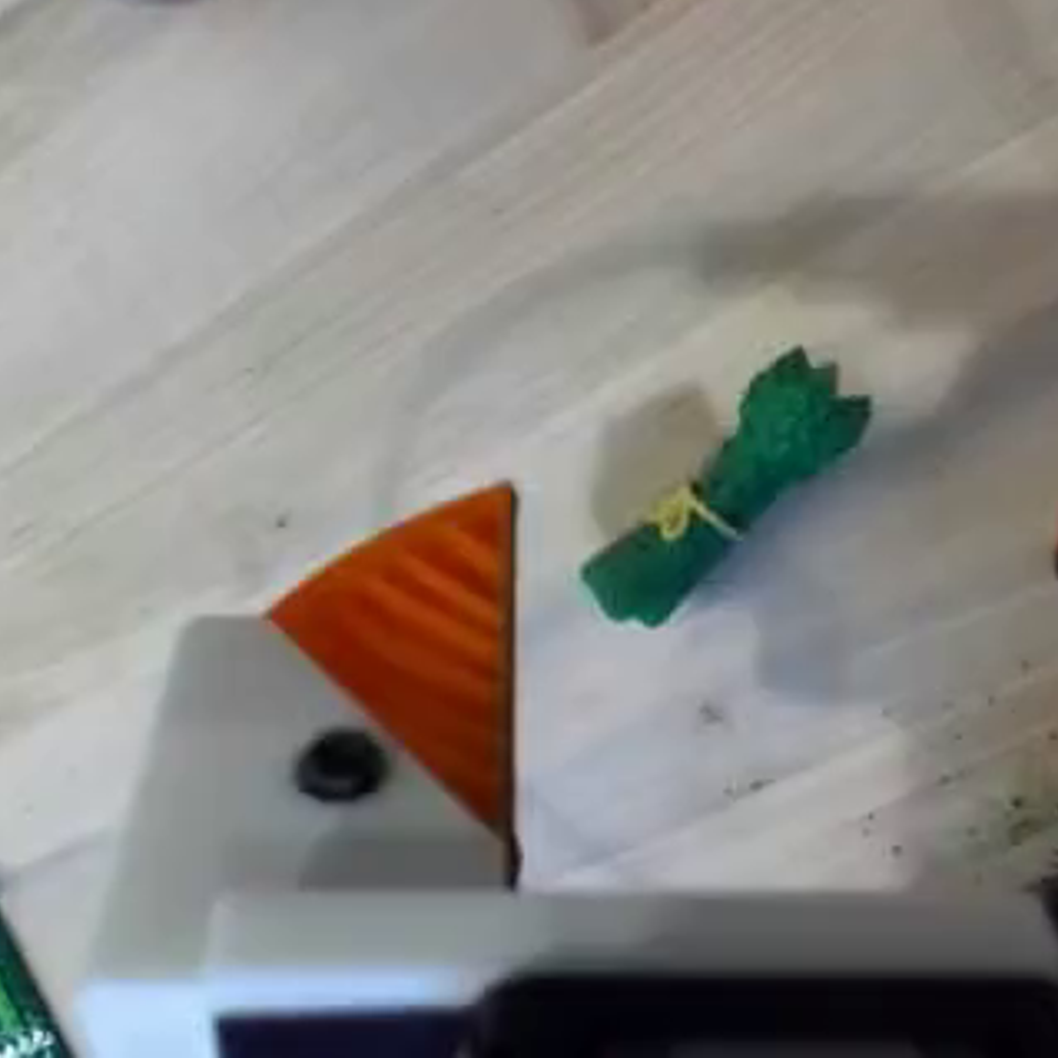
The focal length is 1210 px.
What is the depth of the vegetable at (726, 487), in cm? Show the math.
Physical size ≈ 9.8 cm
Opposite edges: (604, 611), (838, 376)
Size in pixels = √((838 - 604)² + (611 - 376)²) = 332 px
Depth = focal length × physical size / size in pixels = 1210 × 9.8 / 332 = 35.7 cm
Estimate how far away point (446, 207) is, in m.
0.395
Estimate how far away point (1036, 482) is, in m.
0.349
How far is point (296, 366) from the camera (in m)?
0.419
